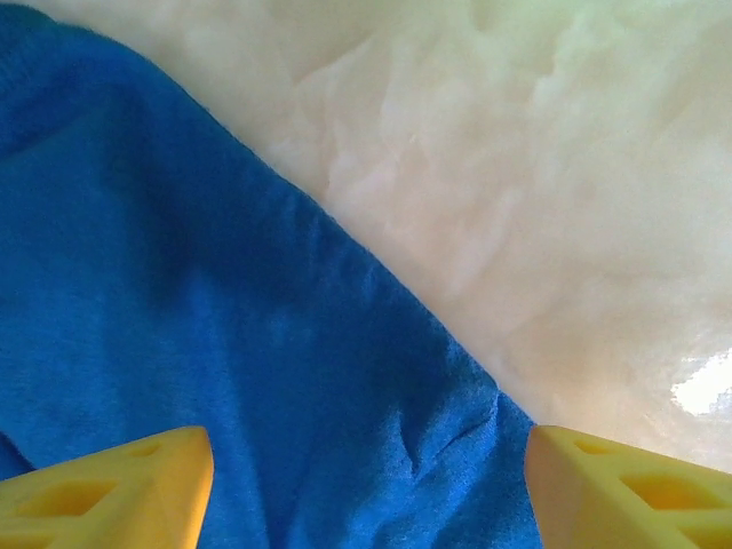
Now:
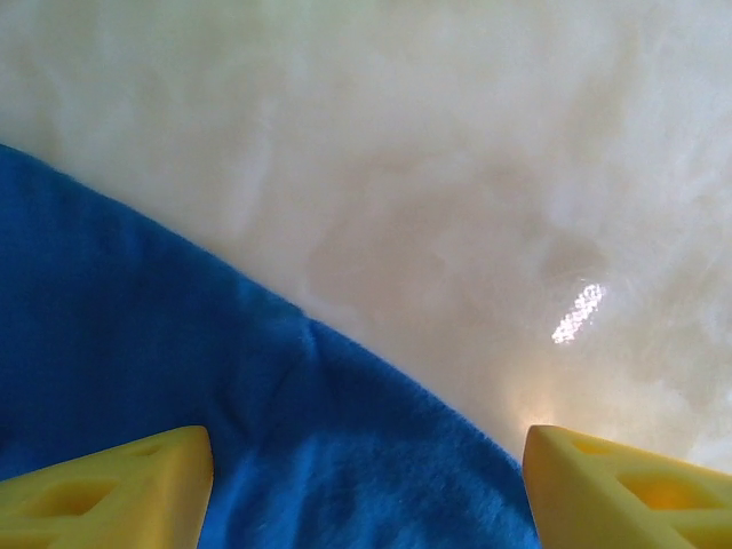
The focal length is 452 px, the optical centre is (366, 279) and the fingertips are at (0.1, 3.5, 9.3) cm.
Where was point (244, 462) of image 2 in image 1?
[403, 489]
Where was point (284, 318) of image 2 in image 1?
[480, 386]
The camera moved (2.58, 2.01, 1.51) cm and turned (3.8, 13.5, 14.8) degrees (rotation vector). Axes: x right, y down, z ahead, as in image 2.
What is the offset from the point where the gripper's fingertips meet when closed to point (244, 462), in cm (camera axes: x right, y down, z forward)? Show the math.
Same point in image 1: (403, 489)
Lens distortion: small
Without the rotation = (403, 489) rotated by (-3.8, -13.5, -14.8) degrees = (355, 522)
Disparity in x = 355 − 244 = 111 px
Pixels from centre = 355 − 366 = -11 px
Depth = (focal length × move right − pixels from centre × move ahead) ÷ disparity = (452 × 2.58 − (-11) × 1.51) ÷ 111 = (1166.16 − (-16.61)) ÷ 111 = 1182.77 ÷ 111 = 10.7 cm
Right of the camera = (x − centre x) × depth ÷ focal length = (244 − 366) × 10.7 ÷ 452 = -2.9 cm
Down from the camera = (y − centre y) × depth ÷ focal length = (462 − 279) × 10.7 ÷ 452 = 4.3 cm
From the fingertips = (right, down, depth) − fingertips = (-2.9, 4.3, 10.7) − (0.1, 3.5, 9.3) = (-3.0, 0.8, 1.4) cm
Would closing now pinch that exact spot? maybe
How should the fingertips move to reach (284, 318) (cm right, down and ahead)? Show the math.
Same point in image 1: (480, 386)
Lens distortion: small
Without the rotation = (480, 386) rotated by (-3.8, -13.5, -14.8) degrees = (400, 395)
Disparity in x = 400 − 284 = 116 px
Pixels from centre = 400 − 366 = 34 px
Depth = (focal length × move right − pixels from centre × move ahead) ÷ disparity = (452 × 2.58 − 34 × 1.51) ÷ 116 = (1166.16 − 51.34) ÷ 116 = 1114.82 ÷ 116 = 9.6 cm
Right of the camera = (x − centre x) × depth ÷ focal length = (284 − 366) × 9.6 ÷ 452 = -1.7 cm
Down from the camera = (y − centre y) × depth ÷ focal length = (318 − 279) × 9.6 ÷ 452 = 0.8 cm
From the fingertips = (right, down, depth) − fingertips = (-1.7, 0.8, 9.6) − (0.1, 3.5, 9.3) = (-1.8, -2.7, 0.3) cm
Would closing now pinch that exact spot? no
